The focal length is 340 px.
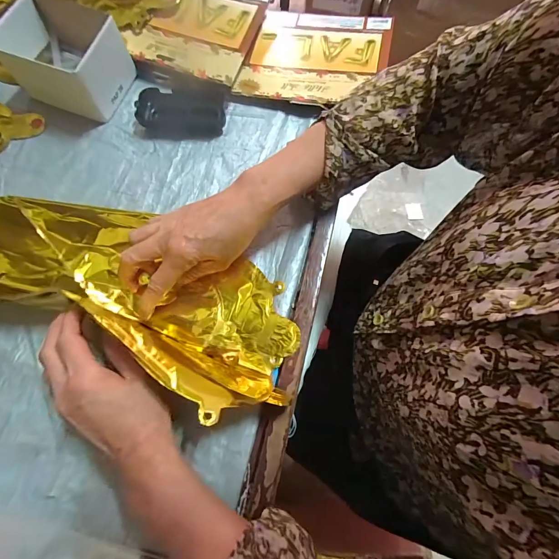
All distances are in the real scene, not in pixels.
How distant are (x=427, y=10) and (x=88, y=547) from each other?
1.452 meters

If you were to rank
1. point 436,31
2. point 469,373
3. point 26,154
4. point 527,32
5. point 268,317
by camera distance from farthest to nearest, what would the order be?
1. point 436,31
2. point 26,154
3. point 268,317
4. point 527,32
5. point 469,373

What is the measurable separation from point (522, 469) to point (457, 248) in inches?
5.96

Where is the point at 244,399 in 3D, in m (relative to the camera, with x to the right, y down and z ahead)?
(-0.028, 0.096, 0.271)

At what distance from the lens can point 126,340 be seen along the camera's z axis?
0.885 ft

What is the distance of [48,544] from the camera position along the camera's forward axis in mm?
290

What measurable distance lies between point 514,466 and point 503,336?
0.070 m

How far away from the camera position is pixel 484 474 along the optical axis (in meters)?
0.195

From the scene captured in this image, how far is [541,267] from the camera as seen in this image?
0.203m

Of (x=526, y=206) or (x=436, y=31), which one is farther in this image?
(x=436, y=31)

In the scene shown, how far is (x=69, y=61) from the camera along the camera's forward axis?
43.0 centimetres

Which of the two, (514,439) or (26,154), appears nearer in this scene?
(514,439)

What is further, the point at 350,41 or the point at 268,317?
the point at 350,41

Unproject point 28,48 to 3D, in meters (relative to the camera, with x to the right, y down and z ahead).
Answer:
(-0.322, -0.297, 0.422)

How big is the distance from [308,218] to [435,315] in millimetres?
179

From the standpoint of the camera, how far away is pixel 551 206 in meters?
0.213

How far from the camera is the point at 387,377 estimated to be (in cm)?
31.9

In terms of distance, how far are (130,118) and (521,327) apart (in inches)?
18.75

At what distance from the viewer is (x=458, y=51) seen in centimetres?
28.7

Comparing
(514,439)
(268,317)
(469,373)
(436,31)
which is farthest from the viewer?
(436,31)

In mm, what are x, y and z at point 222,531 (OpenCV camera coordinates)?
(-39, 169, 230)

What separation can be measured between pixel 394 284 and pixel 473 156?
0.144m

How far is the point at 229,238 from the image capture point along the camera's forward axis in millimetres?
320
